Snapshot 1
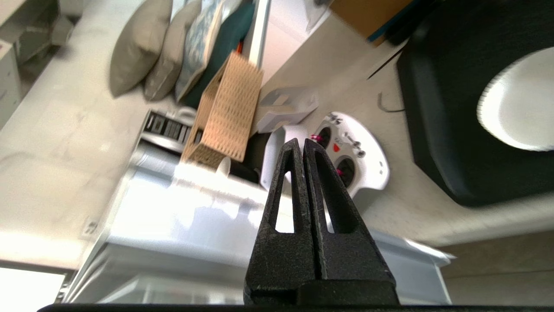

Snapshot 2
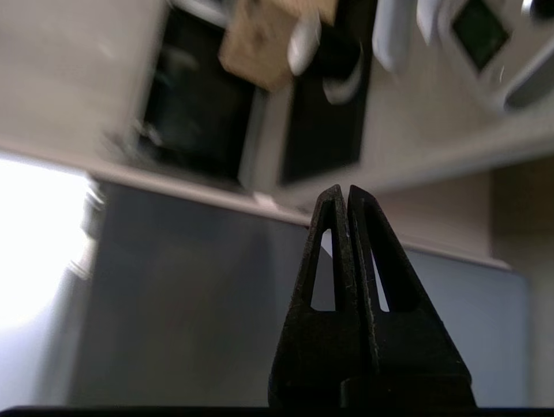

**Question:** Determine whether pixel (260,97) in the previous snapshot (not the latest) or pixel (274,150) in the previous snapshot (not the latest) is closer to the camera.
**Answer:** pixel (274,150) in the previous snapshot (not the latest)

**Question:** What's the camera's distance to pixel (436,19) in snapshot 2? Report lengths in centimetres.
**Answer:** ~48.0 centimetres

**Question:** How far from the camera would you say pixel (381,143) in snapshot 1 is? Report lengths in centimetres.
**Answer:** ~45.7 centimetres

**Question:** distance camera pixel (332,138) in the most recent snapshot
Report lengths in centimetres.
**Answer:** ~70.9 centimetres

